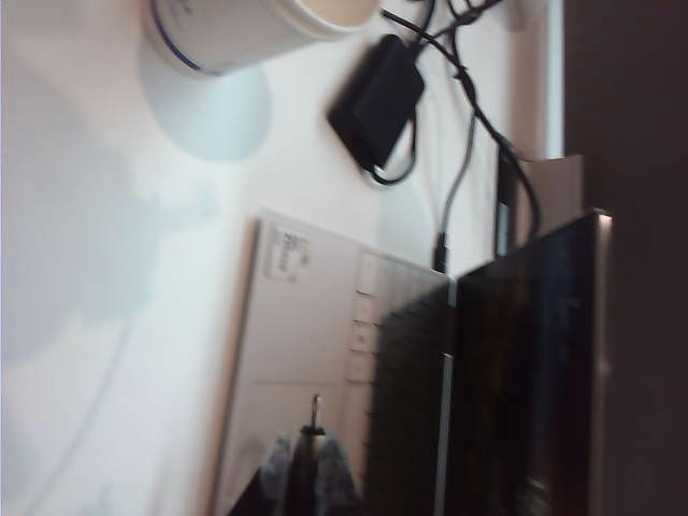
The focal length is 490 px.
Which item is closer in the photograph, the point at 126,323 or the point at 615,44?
the point at 126,323

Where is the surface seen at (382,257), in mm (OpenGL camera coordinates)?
(23, -1, -344)

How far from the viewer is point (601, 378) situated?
20.7cm

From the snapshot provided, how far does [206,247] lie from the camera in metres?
0.25

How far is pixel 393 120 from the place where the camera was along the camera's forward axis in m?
0.34

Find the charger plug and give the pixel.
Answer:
(314, 417)

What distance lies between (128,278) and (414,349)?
0.22 m

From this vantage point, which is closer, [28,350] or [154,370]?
[28,350]

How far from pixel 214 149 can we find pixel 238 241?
4.9cm

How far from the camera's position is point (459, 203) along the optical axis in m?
0.45

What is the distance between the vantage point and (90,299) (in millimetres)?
204

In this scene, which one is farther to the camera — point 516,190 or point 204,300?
point 516,190

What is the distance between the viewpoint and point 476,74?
0.49 metres

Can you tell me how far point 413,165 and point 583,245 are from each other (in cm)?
17.8

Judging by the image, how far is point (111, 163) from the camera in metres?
0.21

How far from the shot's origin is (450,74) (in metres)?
0.45

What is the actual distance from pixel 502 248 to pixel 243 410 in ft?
1.14

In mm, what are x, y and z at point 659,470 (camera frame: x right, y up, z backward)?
(291, -202, -460)
